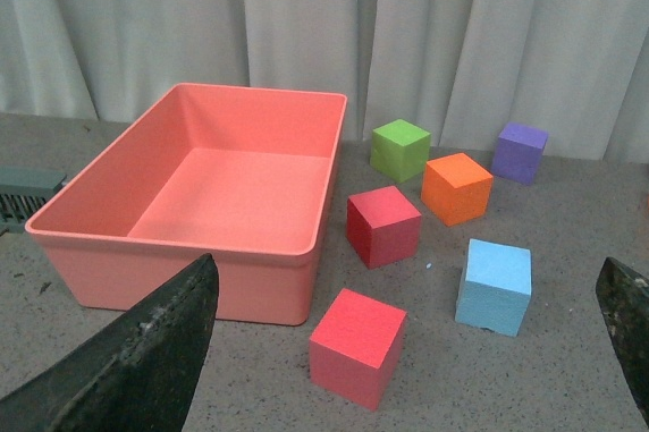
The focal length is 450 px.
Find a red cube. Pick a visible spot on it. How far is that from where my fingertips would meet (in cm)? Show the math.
Where the fingertips would meet: at (408, 271), depth ≈ 10.2 cm
Red cube: at (356, 341), depth ≈ 34.2 cm
Forward = object depth − fingertip depth = 34.2 − 10.2 = 24.0 cm
Right of the fingertips ≈ -1.4 cm
Down from the fingertips ≈ 9.7 cm
Distance = √(forward² + right² + down²) = √(24.0² + (-1.4)² + 9.7²) = 25.9 cm
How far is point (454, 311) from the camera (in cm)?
44.8
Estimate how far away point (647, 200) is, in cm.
63.8
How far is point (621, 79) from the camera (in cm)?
65.0
